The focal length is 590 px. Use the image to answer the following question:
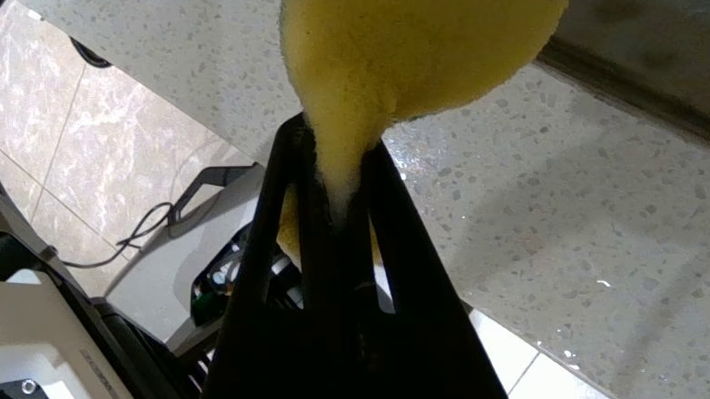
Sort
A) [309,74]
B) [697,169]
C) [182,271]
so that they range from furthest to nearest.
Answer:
[182,271] > [697,169] > [309,74]

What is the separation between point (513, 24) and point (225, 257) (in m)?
1.009

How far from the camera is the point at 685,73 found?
0.395m

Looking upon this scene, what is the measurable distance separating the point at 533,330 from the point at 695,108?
0.749 ft

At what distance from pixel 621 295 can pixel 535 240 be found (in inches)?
1.41

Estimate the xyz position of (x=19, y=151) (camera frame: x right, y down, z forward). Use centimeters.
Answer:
(-93.4, -13.0, 152.8)

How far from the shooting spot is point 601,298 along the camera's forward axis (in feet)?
0.804

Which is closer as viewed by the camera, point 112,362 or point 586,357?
point 586,357

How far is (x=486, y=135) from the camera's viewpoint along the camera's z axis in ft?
0.813

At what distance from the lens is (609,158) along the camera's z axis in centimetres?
23.5

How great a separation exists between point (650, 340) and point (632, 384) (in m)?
0.019

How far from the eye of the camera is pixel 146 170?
137.5 cm

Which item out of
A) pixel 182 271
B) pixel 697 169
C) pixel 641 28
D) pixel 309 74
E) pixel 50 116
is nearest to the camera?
pixel 309 74

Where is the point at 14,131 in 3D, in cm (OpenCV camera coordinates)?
(-94.7, -18.9, 152.4)

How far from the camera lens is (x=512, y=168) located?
247 millimetres

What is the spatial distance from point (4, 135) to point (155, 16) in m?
1.535

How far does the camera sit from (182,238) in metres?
1.102

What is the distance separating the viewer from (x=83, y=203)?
1467 mm

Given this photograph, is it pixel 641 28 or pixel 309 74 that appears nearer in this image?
pixel 309 74

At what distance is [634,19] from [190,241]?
876 millimetres

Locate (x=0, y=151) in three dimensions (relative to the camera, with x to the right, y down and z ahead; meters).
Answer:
(-1.011, -0.133, 1.558)

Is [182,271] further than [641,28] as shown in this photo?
Yes

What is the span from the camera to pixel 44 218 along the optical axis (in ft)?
5.011
